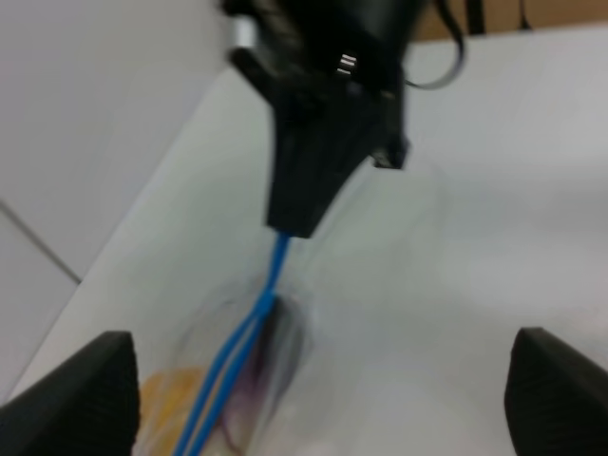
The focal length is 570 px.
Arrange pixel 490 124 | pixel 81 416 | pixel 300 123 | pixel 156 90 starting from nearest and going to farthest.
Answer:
pixel 81 416 → pixel 300 123 → pixel 490 124 → pixel 156 90

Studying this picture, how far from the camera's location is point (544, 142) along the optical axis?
1.541 feet

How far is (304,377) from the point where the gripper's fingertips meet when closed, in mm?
311

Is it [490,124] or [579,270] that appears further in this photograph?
[490,124]

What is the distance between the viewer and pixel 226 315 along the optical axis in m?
0.49

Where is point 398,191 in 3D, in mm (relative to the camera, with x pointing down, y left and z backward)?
(-35, -77, -497)

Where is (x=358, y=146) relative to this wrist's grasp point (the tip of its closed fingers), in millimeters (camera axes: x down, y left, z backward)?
(-70, -20, -148)

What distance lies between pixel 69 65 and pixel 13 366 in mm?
286

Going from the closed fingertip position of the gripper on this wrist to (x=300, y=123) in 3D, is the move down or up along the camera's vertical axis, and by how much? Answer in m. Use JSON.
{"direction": "up", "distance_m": 0.081}

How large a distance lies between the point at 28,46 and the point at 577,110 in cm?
47.7

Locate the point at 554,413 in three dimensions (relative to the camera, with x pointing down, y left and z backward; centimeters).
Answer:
(3.2, -4.4, -10.4)

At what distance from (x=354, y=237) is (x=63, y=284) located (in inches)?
11.59

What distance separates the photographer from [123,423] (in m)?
0.12

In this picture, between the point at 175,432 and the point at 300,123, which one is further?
the point at 175,432

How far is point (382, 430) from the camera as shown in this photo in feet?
1.25

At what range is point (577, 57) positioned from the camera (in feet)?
1.68

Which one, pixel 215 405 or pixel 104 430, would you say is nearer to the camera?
pixel 104 430

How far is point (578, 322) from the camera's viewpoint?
0.37 meters

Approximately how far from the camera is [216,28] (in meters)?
0.73

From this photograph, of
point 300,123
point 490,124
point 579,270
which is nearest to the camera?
point 300,123

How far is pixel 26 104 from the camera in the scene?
0.52 metres

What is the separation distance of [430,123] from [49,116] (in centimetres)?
35.4

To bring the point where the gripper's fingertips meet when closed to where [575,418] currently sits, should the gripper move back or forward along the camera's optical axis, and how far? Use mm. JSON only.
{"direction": "back", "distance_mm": 27}

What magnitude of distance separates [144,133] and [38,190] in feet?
0.48

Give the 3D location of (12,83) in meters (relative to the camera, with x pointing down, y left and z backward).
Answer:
(-0.130, 0.260, -0.510)

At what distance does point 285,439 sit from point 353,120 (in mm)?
241

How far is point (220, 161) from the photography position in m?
0.61
